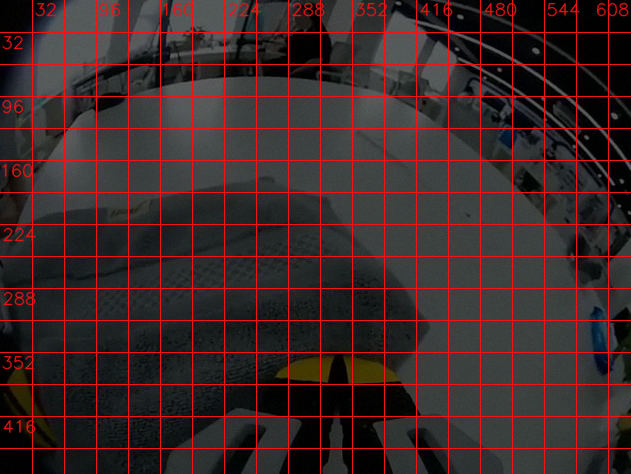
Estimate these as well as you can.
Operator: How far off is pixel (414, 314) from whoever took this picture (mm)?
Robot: Roughly 116 mm.
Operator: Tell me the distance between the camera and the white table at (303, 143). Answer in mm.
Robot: Roughly 290 mm.
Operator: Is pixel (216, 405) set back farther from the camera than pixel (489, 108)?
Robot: No.
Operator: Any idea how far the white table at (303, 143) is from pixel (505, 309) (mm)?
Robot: Roughly 316 mm.
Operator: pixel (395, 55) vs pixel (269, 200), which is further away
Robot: Pixel (395, 55).
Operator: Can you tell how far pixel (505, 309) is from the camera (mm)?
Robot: Roughly 177 mm.
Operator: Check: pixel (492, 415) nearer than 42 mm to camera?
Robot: No.
